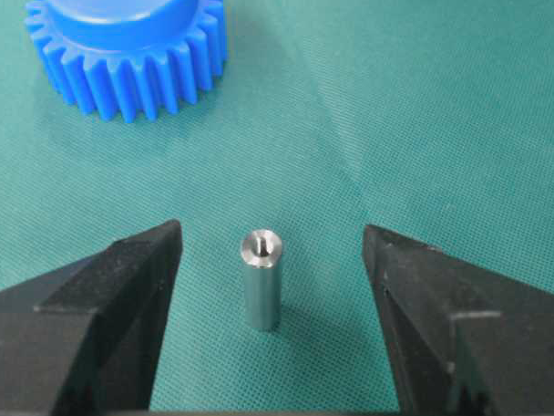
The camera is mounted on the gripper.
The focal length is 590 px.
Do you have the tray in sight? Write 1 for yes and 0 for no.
0
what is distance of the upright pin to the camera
approximately 0.162 meters
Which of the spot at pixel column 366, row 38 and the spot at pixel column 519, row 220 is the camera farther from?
the spot at pixel column 366, row 38
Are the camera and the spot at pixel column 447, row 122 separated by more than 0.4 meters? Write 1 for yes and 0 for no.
0
